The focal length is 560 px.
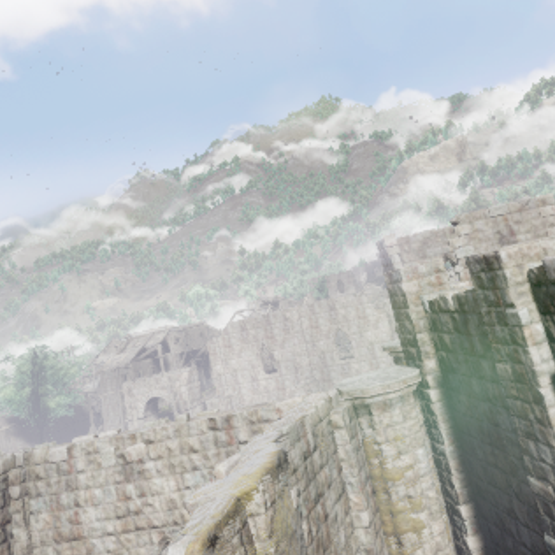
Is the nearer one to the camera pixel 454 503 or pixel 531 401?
pixel 531 401

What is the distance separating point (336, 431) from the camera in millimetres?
13993

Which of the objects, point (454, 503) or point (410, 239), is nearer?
point (454, 503)

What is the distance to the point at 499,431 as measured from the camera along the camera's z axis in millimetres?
12133

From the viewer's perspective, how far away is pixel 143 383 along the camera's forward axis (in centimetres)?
6459

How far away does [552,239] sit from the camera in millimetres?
9843

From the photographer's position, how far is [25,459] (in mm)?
18001

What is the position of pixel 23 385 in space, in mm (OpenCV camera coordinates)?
(-30709, 12312, 76624)

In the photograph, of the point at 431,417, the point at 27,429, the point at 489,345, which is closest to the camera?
the point at 489,345

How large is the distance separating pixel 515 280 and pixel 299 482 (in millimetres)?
5551

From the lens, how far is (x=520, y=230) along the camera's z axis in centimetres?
2067

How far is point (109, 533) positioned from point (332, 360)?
131ft

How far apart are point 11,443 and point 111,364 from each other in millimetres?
16892

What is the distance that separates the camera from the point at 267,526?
372 inches

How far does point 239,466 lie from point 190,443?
5.77m

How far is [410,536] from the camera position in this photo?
14306 mm

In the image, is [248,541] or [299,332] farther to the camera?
[299,332]

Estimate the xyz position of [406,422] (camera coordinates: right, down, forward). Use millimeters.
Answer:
(3246, 3420, 14447)

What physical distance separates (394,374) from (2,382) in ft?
236

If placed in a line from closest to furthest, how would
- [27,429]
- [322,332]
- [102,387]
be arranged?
[322,332]
[102,387]
[27,429]

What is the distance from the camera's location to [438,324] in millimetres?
13945

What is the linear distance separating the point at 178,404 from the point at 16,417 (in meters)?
31.0

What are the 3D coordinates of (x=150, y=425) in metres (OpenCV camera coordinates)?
(-3.37, 3.86, 16.92)
